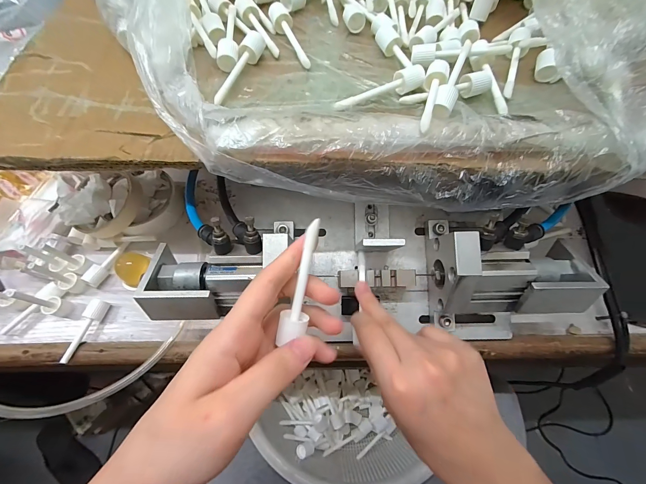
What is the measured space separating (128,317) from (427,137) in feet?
1.131

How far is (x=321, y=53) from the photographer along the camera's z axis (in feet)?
0.913

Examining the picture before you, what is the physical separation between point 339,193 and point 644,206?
0.424 metres

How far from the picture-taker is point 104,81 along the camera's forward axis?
0.272m

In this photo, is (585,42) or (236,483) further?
(236,483)

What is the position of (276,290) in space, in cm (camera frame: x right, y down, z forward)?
(-2.7, 2.9, 17.3)

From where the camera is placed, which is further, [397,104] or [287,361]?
[397,104]

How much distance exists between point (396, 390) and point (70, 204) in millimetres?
376

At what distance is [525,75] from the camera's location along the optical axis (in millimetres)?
274

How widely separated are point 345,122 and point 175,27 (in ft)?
0.550

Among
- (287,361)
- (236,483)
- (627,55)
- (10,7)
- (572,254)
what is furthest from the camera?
(10,7)

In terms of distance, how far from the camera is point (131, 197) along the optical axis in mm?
328

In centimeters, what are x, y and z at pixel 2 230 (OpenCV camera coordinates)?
(-37.2, -1.3, 34.2)

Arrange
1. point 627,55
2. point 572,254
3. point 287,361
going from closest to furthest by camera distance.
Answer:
point 287,361
point 627,55
point 572,254

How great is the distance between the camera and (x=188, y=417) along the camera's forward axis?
0.128 meters

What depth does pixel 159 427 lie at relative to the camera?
0.128m

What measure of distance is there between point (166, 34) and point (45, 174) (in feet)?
0.929

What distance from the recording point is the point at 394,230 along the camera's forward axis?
30.6 cm

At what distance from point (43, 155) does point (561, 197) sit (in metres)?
0.415

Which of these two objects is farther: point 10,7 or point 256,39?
point 10,7

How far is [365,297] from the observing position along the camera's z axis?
253 mm

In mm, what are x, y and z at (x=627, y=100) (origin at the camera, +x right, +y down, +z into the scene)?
(215, -100, 206)

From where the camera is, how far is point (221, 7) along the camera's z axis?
11.55 inches
